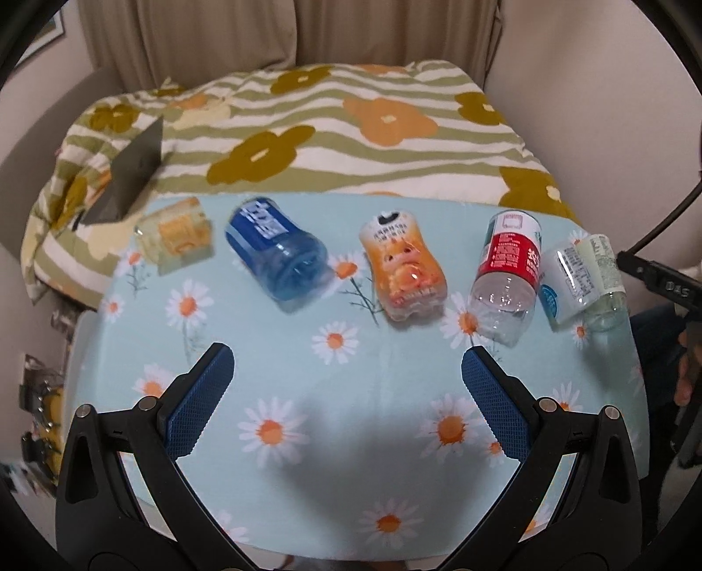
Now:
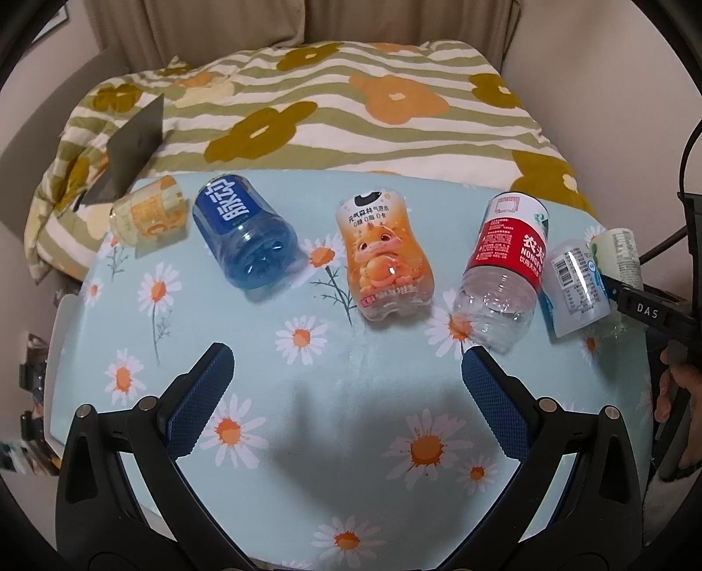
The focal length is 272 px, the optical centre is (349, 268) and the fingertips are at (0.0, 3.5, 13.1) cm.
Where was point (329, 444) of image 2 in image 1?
[365, 433]
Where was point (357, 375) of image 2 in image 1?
[386, 370]
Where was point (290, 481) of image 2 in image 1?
[333, 471]
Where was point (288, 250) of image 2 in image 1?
[319, 264]
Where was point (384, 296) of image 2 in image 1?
[410, 298]
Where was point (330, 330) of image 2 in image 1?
[360, 332]
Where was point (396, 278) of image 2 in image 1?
[420, 282]
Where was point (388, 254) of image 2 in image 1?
[411, 263]
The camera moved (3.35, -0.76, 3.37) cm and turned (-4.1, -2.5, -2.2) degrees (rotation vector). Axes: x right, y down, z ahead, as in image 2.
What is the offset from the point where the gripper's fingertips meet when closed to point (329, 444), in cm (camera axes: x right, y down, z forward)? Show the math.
In image 1: (365, 433)
Lens distortion: too large to triangulate
Estimated depth ≈ 17.0 cm
Right of the camera ≈ -1.5 cm
Down from the camera ≈ 13.1 cm
Offset = (right, down, depth) - fingertips = (-1.5, 13.1, 17.0) - (0.0, 3.5, 13.1) = (-1.5, 9.6, 3.9) cm
Is that point where the fingertips would close? no
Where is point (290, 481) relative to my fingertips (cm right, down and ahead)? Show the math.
In image 1: (333, 471)
Lens distortion: too large to triangulate
Estimated depth ≈ 15.5 cm
Right of the camera ≈ -4.4 cm
Down from the camera ≈ 16.1 cm
Offset = (right, down, depth) - fingertips = (-4.4, 16.1, 15.5) - (0.0, 3.5, 13.1) = (-4.4, 12.6, 2.4) cm
Is that point where the fingertips would close? no
